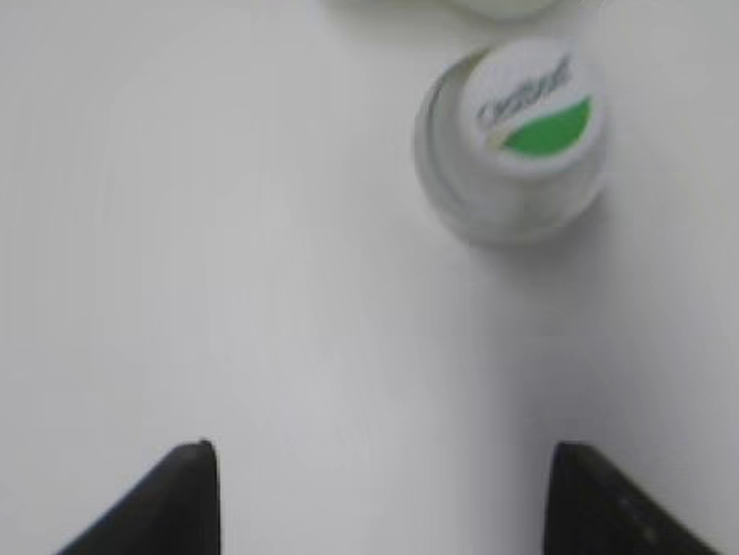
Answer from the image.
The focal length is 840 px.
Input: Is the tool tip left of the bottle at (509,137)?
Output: yes
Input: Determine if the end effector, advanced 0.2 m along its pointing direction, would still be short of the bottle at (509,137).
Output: no
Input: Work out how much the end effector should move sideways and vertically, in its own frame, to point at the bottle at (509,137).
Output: right 0.030 m / up 0.036 m
